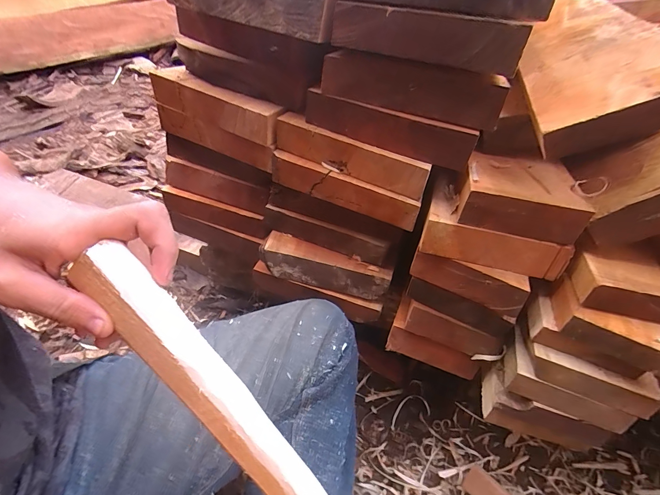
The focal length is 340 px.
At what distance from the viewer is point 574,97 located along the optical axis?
0.320m

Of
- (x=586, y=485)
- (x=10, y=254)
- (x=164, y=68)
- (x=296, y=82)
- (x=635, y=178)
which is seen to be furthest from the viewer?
(x=164, y=68)

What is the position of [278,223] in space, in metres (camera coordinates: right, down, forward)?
(-0.079, -0.036, 0.516)

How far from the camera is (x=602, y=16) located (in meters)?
0.439

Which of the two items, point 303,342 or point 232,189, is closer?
point 303,342

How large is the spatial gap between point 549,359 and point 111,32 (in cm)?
213.9

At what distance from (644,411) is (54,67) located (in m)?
2.137

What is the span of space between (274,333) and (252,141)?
255 mm

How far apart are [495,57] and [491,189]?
122 mm

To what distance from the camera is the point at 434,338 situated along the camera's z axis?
44.9cm

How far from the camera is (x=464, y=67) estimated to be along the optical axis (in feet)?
1.053

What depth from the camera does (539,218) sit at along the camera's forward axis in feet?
1.127

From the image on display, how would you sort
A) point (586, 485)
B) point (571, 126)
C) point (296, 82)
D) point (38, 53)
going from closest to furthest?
1. point (571, 126)
2. point (296, 82)
3. point (586, 485)
4. point (38, 53)

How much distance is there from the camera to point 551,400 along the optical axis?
376 mm

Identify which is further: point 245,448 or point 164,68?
point 164,68

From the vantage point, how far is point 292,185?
1.502 feet

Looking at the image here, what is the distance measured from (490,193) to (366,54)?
19.3 centimetres

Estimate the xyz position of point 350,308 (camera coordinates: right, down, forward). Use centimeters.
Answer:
(3.1, 9.0, 50.1)

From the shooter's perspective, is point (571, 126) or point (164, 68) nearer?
point (571, 126)

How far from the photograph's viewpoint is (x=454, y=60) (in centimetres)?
32.7

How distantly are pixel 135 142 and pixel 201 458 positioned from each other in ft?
3.628

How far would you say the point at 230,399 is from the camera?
192 mm

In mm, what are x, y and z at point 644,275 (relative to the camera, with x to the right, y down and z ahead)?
(315, 28, 340)
